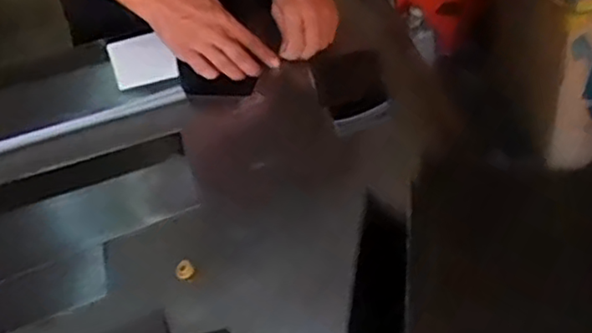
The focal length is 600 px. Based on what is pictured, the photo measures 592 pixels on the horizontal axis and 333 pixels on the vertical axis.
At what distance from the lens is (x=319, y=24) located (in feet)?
2.782

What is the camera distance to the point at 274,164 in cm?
77.7

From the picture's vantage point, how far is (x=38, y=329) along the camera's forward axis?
0.683 m

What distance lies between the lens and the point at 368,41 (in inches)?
32.50

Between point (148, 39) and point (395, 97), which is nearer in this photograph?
point (395, 97)

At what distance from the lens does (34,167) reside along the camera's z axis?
0.869 m

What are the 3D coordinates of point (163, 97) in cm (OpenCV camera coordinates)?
(-16.1, -8.8, 87.7)

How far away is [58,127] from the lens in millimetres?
885

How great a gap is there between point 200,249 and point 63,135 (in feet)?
0.916

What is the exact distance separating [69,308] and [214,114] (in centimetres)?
29.8

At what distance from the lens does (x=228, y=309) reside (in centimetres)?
65.3

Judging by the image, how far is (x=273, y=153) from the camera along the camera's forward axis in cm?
78.8

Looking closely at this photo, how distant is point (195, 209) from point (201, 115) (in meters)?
0.153

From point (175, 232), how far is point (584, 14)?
36.91 inches

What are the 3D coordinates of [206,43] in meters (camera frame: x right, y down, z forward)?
(-0.103, -0.155, 0.840)

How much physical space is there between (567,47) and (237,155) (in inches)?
33.60

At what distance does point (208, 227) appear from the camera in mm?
740

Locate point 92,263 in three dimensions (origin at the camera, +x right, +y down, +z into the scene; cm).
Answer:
(-21.1, 11.0, 73.6)

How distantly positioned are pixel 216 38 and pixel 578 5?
2.523ft
